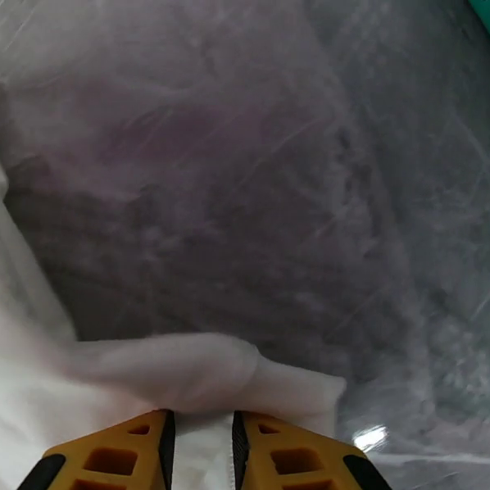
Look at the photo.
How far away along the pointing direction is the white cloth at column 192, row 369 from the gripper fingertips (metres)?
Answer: 0.008 m
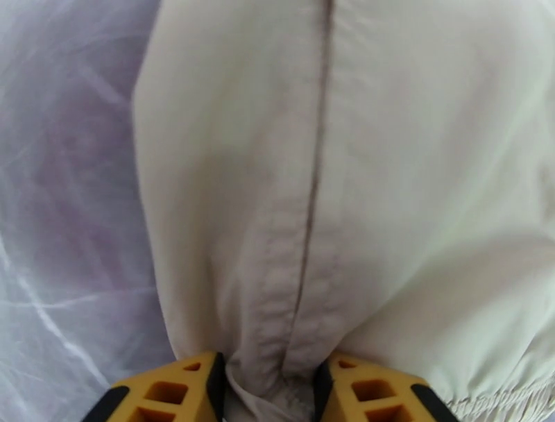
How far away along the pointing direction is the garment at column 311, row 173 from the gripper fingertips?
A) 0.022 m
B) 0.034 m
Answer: A
